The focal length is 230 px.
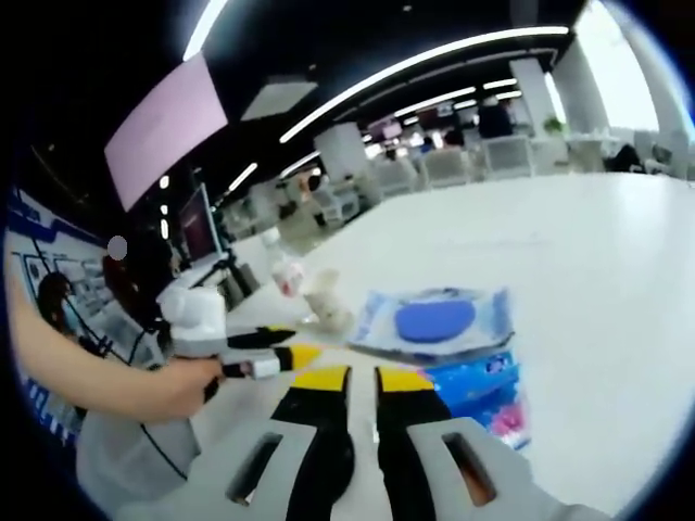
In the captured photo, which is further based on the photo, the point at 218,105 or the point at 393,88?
the point at 393,88

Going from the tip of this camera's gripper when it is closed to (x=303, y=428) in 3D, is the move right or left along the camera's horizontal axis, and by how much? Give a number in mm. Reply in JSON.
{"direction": "left", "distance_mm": 28}

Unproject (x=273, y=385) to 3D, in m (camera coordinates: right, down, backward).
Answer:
(-0.123, 0.174, -0.282)

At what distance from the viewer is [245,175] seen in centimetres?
469.6

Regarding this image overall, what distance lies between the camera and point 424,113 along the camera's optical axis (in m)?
2.685

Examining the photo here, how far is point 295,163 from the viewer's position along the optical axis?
495.5 cm

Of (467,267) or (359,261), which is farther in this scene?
(359,261)

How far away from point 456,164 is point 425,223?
1787 millimetres

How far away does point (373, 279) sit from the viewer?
466 mm

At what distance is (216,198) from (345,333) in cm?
569.3

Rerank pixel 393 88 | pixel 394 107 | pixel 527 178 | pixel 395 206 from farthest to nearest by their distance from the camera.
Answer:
pixel 394 107 > pixel 393 88 > pixel 395 206 > pixel 527 178

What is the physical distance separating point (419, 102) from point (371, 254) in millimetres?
5163

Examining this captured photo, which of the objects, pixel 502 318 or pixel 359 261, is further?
pixel 359 261

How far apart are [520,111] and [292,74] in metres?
4.481

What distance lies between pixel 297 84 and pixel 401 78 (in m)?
2.698

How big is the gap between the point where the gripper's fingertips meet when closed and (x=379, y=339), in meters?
0.168

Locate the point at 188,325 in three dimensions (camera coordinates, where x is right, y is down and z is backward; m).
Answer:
(-0.168, 0.060, -0.176)

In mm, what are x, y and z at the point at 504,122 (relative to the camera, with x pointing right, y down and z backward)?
(1436, -1408, -1602)

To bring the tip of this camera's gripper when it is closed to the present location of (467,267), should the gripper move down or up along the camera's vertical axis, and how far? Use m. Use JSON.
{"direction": "up", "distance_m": 0.051}

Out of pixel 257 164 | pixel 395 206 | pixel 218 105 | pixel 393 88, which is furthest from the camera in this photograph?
pixel 257 164

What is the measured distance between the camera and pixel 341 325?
34.6 centimetres

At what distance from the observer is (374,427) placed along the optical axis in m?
0.184

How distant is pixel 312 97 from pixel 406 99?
2165mm

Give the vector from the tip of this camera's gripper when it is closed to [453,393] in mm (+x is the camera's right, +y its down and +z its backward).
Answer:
(78, 65, -51)

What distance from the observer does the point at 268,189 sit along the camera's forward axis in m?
4.973

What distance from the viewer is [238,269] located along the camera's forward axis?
0.816 m

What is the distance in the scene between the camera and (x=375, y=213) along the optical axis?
3.296 feet
